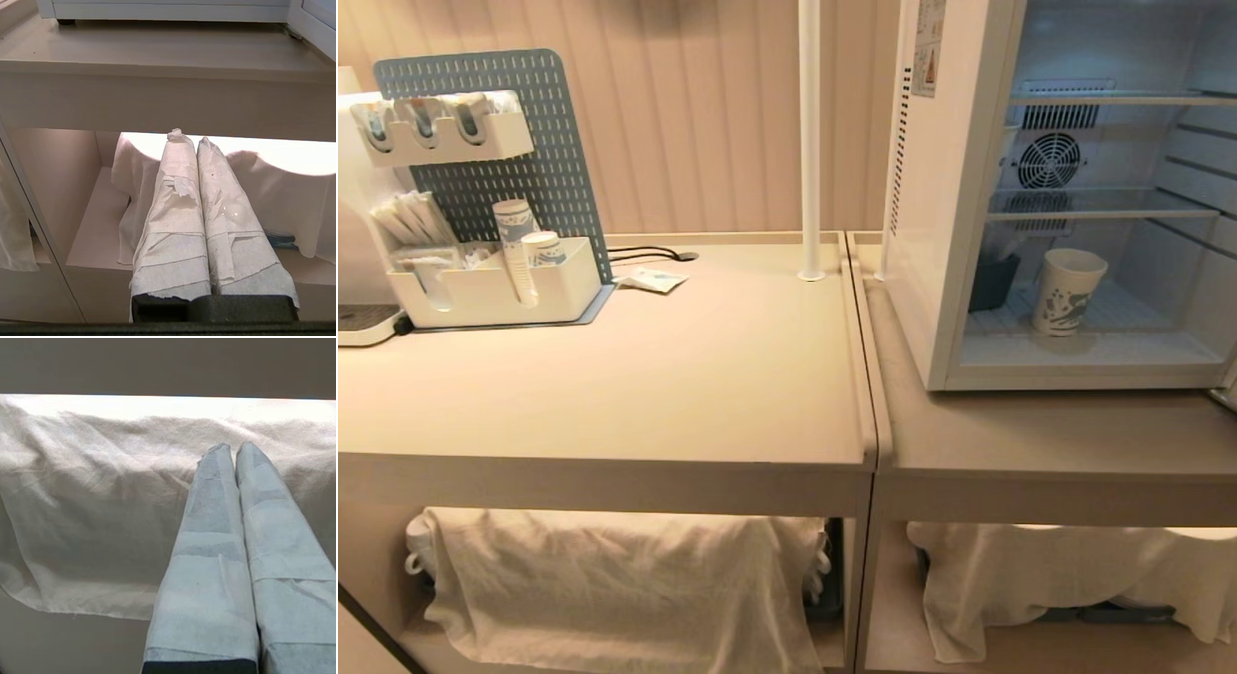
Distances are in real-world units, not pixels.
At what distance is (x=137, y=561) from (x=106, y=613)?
9.5 centimetres

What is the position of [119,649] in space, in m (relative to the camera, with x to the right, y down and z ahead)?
(-0.087, 0.264, 0.870)

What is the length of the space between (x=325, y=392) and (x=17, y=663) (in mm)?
813

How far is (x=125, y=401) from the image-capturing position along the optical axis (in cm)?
76.3

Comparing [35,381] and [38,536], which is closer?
[35,381]

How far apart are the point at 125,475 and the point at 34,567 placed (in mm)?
226

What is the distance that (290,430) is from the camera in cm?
70.1

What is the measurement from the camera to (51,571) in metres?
0.781

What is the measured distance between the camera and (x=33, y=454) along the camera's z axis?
0.739 meters

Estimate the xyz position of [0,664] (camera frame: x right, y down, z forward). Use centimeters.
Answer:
(-34.0, 32.2, 97.3)

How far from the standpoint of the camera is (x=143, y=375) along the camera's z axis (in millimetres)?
438

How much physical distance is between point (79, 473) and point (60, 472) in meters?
0.030

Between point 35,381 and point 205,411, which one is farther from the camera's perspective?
point 205,411

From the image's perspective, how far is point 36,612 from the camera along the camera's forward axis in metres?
0.809

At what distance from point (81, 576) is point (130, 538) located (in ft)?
0.359

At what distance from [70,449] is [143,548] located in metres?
0.196

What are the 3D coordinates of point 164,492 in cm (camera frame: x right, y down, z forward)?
(-0.3, -2.2, 70.5)

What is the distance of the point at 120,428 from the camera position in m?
0.739

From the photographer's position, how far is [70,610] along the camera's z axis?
2.469ft

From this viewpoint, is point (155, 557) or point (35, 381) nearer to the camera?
point (35, 381)

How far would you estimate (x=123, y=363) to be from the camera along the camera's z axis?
0.431 m
